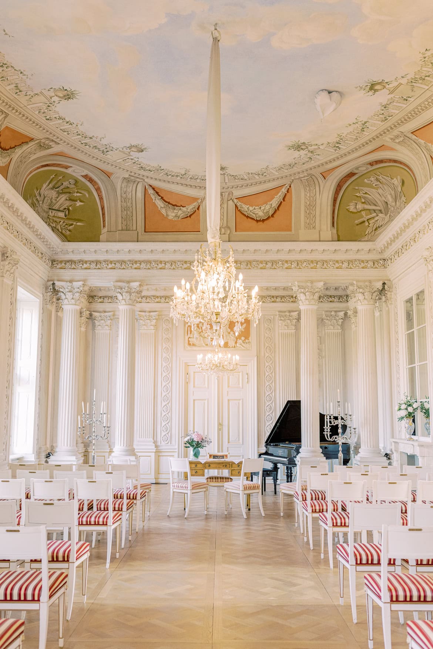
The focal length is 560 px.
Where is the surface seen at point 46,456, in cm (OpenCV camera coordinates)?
(-347, 270, 1153)

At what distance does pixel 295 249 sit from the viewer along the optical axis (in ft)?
38.7

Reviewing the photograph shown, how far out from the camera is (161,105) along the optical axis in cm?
833

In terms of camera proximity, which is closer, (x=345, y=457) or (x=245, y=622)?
(x=245, y=622)

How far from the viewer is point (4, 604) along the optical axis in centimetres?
370

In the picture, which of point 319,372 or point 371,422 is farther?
point 319,372

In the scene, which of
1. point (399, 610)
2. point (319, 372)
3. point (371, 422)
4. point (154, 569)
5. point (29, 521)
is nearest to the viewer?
point (399, 610)

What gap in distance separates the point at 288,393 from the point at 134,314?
4637mm

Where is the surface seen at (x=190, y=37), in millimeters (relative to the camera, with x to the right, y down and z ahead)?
(-306, -3417, 6727)

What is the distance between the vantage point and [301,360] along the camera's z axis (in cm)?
1188

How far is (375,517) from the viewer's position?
4.79 meters

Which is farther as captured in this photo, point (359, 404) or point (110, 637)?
point (359, 404)

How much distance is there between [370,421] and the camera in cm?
1153

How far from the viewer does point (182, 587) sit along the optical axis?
214 inches

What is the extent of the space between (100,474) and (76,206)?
6662mm

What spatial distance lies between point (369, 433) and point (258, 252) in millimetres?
4370

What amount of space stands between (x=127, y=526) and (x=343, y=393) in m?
7.61

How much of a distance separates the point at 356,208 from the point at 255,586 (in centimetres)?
865

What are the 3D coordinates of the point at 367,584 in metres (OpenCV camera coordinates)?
(1.10, 1.89, 4.11)

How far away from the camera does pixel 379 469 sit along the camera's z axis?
8.31 meters

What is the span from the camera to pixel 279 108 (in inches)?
332

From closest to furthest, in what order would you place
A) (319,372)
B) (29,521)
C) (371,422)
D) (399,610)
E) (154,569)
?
(399,610) → (29,521) → (154,569) → (371,422) → (319,372)

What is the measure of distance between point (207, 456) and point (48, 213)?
21.0 feet
